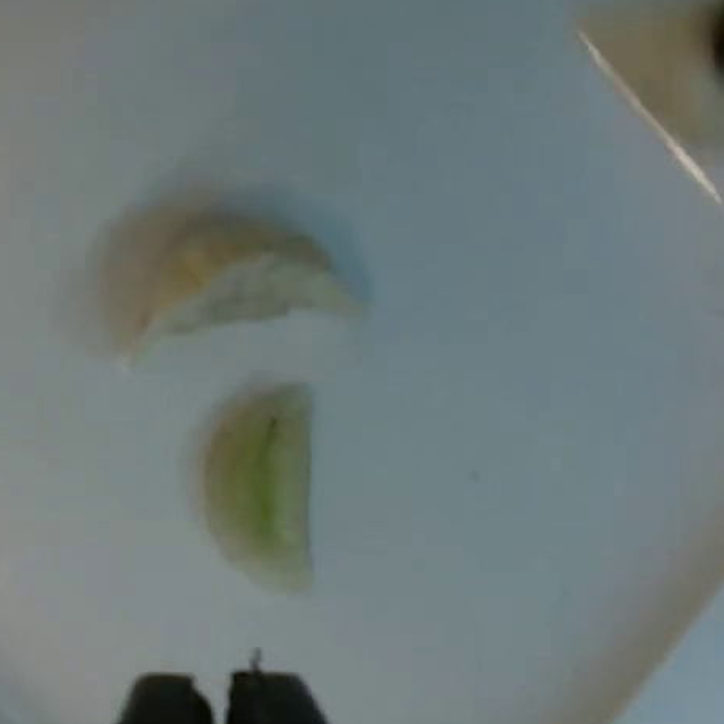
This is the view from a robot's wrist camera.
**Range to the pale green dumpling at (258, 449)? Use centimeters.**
About 33.7 centimeters.

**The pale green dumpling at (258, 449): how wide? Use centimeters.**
That'd be about 2.5 centimeters.

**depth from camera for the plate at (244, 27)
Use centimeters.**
The plate at (244, 27) sits about 34.7 centimeters away.

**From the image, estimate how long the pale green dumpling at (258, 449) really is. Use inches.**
1.8 inches, roughly.

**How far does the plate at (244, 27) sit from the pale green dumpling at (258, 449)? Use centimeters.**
Somewhere around 10.3 centimeters.

